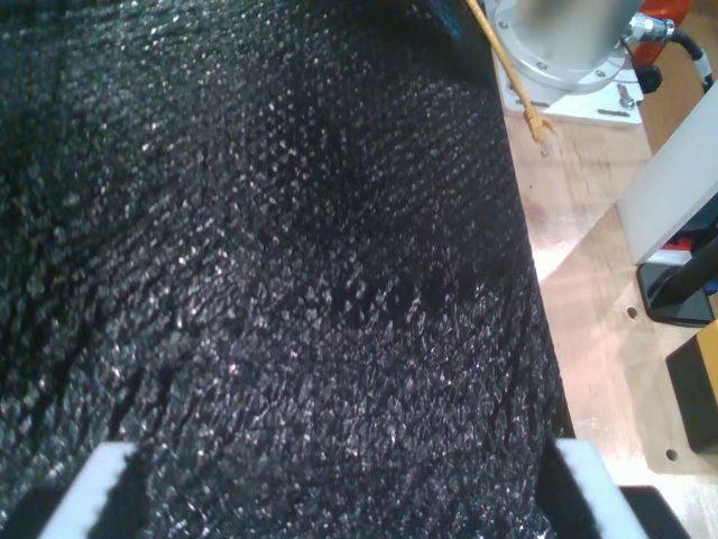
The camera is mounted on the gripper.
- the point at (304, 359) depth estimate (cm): 31.2
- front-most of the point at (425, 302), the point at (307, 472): point at (307, 472)
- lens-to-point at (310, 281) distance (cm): 33.9
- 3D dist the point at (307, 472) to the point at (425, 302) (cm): 10.9
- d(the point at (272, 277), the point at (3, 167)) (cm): 14.0
